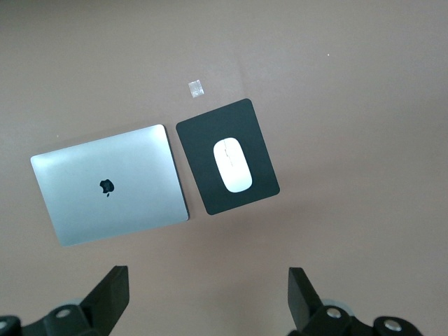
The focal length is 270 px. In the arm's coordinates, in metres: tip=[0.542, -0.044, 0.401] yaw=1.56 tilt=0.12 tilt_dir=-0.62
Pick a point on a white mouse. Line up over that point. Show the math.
White mouse: pixel (229, 155)
Where the gripper would land: (235, 163)
Error right in the picture ≈ -0.011 m
Error up in the picture ≈ 0.018 m
Picture right, in the arm's axes = (cos(yaw), sin(yaw)) = (cos(1.56), sin(1.56)) = (0.011, 1.000)
Picture up, in the arm's axes = (-sin(yaw), cos(yaw)) = (-1.000, 0.011)
Move = error right × picture right + error up × picture up = -0.011 × (0.011, 1.000) + 0.018 × (-1.000, 0.011) = (-0.018, -0.011) m
New position = tip + move = (0.542, -0.044) + (-0.018, -0.011) = (0.524, -0.055) m
Distance to move = √((-0.018)² + (-0.011)²) = 0.021 m
Lined up before the move (within 0.02 m)? 0.021 ≥ 0.02, so no
